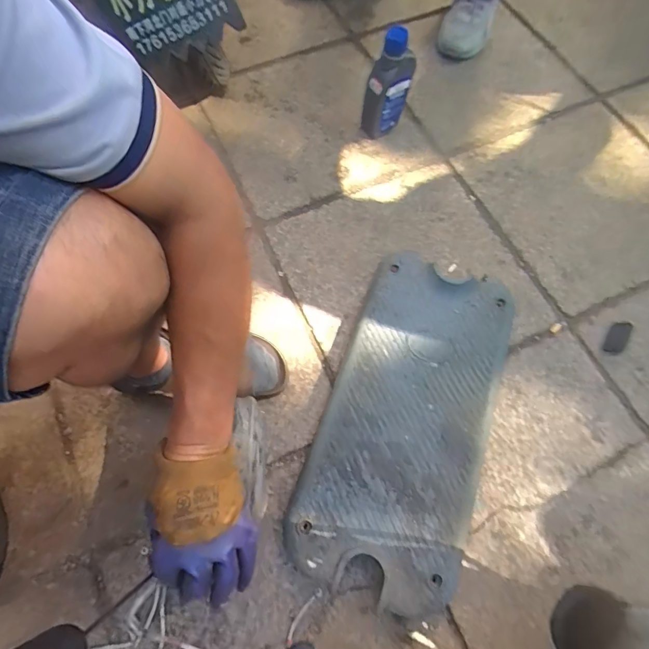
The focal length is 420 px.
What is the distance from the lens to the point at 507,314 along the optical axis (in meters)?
0.693

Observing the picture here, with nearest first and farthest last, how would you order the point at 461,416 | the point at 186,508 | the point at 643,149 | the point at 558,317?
the point at 186,508, the point at 461,416, the point at 558,317, the point at 643,149

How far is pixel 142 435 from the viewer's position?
64.1 centimetres

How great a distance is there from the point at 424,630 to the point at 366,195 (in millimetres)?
710

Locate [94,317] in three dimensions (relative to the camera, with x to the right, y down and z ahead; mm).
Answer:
(-126, -4, 229)

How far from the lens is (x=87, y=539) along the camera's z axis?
0.584m

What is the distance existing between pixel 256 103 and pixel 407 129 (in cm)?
33.0

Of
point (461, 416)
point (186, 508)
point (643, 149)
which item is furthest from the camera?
point (643, 149)

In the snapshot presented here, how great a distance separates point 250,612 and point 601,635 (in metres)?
0.405

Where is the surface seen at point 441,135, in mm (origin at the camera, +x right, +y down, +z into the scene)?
(273, -443, 973)

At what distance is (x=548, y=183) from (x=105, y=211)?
87.2 centimetres

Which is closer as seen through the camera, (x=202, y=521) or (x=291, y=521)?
(x=202, y=521)

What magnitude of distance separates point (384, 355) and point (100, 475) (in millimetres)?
459

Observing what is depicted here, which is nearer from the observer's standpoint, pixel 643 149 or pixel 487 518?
pixel 487 518

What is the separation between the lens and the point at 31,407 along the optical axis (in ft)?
2.124

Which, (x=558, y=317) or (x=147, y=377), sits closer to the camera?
(x=147, y=377)

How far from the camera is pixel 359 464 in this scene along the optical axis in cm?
59.1

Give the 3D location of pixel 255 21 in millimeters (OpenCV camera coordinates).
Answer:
(-165, -727, 995)

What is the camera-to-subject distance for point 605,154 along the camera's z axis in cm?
85.6

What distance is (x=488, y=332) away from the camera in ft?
2.194

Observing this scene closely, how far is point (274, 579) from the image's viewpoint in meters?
0.572

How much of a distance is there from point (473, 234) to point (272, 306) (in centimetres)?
40.0

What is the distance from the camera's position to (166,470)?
383mm
